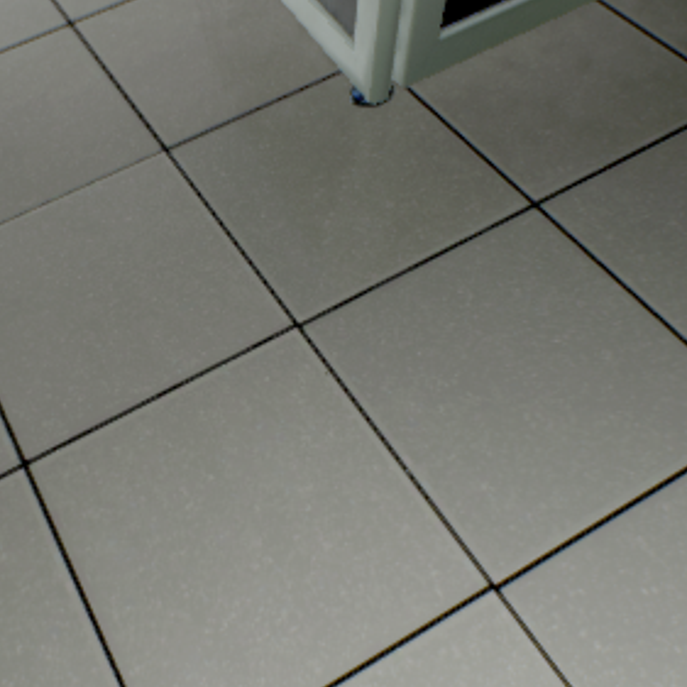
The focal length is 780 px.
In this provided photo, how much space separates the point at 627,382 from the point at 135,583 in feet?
2.65

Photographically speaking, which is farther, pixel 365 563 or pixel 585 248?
pixel 585 248

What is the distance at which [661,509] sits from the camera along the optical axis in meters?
1.20

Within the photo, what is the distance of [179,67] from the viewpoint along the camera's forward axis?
167 cm

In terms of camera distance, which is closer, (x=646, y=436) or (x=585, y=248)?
(x=646, y=436)

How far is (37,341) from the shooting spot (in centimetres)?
128

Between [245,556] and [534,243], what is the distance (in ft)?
2.45

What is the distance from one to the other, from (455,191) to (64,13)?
1028 mm

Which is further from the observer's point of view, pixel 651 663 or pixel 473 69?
pixel 473 69

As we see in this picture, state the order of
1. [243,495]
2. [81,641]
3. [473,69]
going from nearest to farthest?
[81,641], [243,495], [473,69]

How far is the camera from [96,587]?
42.2 inches

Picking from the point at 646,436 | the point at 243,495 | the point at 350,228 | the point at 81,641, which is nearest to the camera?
the point at 81,641

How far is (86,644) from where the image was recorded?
1.03 m

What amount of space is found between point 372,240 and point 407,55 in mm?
421

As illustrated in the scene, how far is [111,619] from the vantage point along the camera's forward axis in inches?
41.4

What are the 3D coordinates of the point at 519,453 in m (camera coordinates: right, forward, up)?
(0.25, 1.23, -0.16)

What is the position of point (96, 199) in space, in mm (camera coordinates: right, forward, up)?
(-482, 1458, 281)

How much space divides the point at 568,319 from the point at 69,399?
83 centimetres

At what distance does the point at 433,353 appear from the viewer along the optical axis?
1318mm

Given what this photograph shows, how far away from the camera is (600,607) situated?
3.68 ft

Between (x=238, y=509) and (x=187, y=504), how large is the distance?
0.08m

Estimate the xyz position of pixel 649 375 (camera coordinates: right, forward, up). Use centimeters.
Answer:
(46, 132, -5)

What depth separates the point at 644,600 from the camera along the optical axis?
1.13 m
